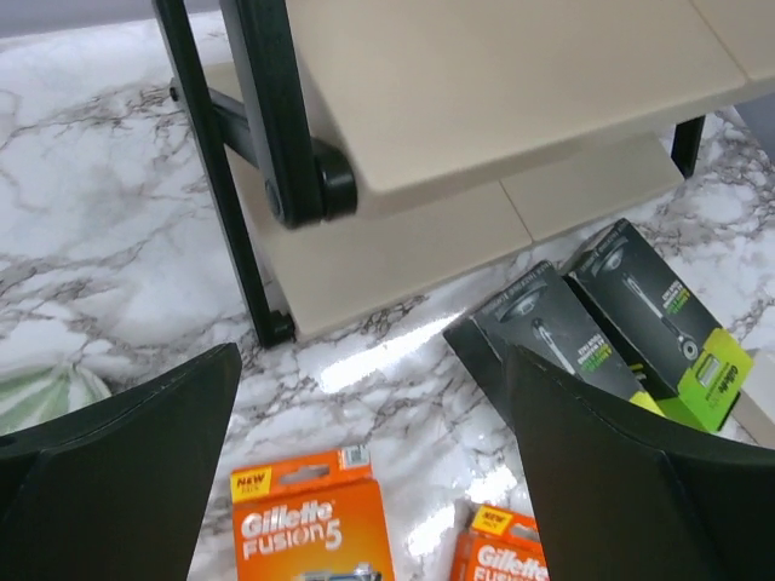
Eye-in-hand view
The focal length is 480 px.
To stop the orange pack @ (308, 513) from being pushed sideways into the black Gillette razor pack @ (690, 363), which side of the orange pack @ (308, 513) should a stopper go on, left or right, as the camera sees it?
Right.

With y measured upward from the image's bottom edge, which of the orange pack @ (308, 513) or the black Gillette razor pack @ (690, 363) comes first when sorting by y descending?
The black Gillette razor pack.

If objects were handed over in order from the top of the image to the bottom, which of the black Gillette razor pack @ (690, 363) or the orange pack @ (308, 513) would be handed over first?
The black Gillette razor pack.

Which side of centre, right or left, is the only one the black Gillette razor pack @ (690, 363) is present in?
Right.

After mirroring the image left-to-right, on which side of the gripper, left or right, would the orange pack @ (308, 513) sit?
Right.

